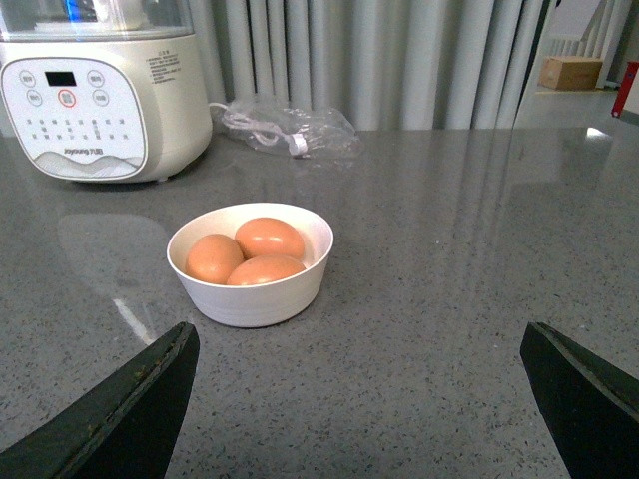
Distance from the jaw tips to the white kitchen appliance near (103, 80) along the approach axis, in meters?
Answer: Estimated 0.360 m.
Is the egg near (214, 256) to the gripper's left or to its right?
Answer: My answer: left.
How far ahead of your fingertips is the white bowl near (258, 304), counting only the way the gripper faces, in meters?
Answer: Something like 0.124 m.
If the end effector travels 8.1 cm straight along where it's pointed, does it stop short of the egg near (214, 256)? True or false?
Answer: true
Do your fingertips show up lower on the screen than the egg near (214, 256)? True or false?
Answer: True.
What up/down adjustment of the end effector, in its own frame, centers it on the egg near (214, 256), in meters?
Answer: The up/down move of the end effector in its own frame that lines it up with the egg near (214, 256) is 0.079 m down.
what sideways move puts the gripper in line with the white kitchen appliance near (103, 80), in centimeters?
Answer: 23.3 cm to the left.
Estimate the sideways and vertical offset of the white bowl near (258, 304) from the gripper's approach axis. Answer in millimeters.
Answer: You'd move 48 mm to the left and 90 mm down.
